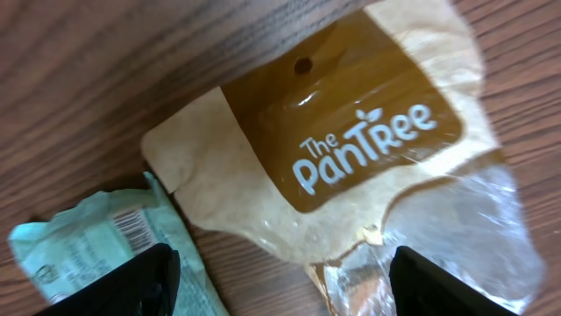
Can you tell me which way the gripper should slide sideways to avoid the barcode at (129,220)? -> right
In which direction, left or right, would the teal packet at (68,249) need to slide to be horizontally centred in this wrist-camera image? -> right
